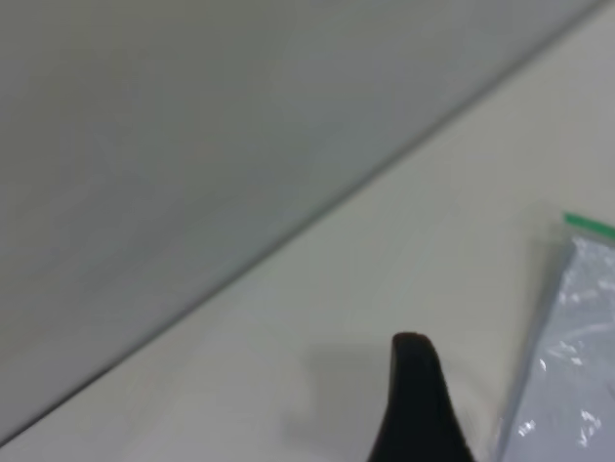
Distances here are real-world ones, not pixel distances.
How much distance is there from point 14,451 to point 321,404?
12.10 inches

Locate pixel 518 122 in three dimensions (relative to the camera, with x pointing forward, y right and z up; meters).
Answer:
(0.608, 0.214, 0.110)

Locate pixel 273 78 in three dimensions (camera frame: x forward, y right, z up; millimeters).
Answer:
(440, -25, 112)

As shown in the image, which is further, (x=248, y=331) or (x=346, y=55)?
(x=248, y=331)

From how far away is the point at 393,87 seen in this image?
54.5 cm

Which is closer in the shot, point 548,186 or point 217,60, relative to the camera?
point 217,60

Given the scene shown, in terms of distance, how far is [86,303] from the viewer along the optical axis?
51.6cm

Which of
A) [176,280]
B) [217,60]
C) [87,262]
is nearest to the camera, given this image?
[217,60]

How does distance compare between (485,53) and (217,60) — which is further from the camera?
(485,53)

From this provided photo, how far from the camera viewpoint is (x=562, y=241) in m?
0.568

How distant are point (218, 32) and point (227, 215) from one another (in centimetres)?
19.8

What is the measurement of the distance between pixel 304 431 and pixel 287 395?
0.036 m

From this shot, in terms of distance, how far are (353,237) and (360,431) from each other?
0.605 ft

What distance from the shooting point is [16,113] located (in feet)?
1.104

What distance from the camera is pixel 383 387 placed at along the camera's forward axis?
1.822 feet

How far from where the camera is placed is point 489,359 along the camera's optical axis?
1.803 feet

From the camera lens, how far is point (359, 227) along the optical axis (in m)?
0.602

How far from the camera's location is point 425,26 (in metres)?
0.507

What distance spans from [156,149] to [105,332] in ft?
0.746

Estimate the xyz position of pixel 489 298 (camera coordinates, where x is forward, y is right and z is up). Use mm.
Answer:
(564, 172, -64)

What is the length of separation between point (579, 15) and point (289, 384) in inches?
19.17

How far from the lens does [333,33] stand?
44.3 centimetres

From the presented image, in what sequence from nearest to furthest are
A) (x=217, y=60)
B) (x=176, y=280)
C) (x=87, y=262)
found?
(x=217, y=60), (x=87, y=262), (x=176, y=280)
